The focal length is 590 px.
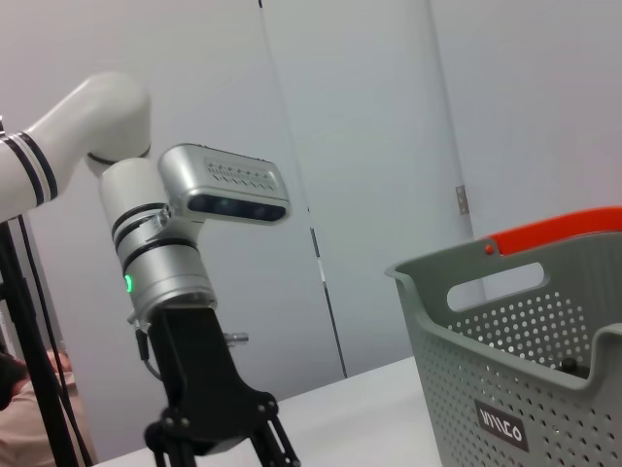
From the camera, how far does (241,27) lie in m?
0.90

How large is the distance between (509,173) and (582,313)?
0.26 m

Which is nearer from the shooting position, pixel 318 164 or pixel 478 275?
pixel 478 275

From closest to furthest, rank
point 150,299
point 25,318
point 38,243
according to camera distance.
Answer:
point 150,299
point 38,243
point 25,318

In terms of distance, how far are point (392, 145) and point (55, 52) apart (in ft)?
1.71

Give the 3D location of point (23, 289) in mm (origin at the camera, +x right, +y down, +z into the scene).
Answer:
(-564, 104, 1144)

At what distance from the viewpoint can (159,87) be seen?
2.937 ft

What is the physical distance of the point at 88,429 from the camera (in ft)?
3.05

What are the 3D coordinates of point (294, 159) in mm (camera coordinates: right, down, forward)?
(-35, -120, 926)

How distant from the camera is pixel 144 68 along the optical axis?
0.89 m

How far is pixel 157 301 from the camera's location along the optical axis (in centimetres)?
45.6

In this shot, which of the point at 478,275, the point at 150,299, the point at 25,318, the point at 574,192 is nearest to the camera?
the point at 150,299

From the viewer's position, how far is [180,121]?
903 mm

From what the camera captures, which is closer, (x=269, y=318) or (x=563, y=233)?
(x=563, y=233)

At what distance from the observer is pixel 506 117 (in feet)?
2.58

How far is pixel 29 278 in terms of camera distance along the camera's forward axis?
1181 mm

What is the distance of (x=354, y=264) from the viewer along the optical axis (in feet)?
3.12

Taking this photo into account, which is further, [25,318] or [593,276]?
[25,318]

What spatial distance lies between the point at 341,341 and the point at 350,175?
10.59 inches

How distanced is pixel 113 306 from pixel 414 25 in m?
0.64

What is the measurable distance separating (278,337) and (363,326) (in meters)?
0.14

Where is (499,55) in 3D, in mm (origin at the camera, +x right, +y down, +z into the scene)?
(239, -235, 779)

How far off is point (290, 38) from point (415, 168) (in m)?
0.28
